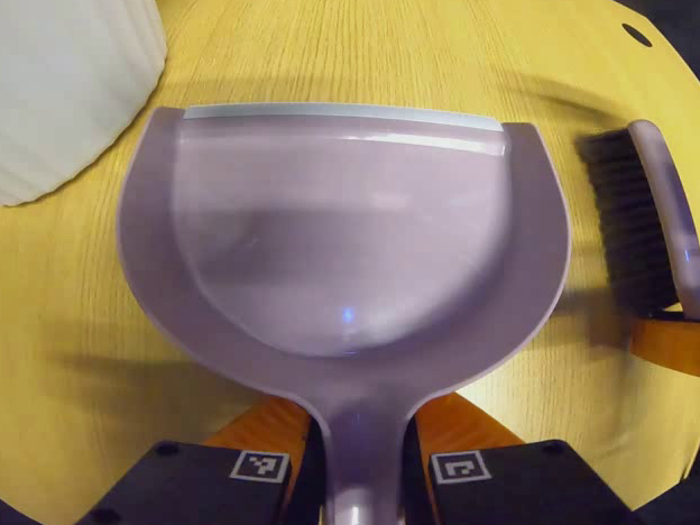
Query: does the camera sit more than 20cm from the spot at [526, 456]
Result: No
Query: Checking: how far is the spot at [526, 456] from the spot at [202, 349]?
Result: Approximately 11cm.
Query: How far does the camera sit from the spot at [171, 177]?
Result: Approximately 15cm.
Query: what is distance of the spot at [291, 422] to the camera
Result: It's 11cm away.
